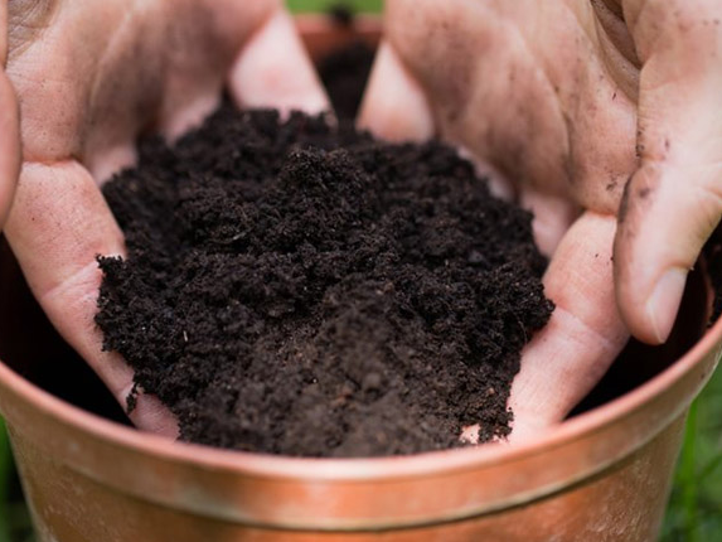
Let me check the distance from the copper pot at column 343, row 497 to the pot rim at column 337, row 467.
0.9 cm
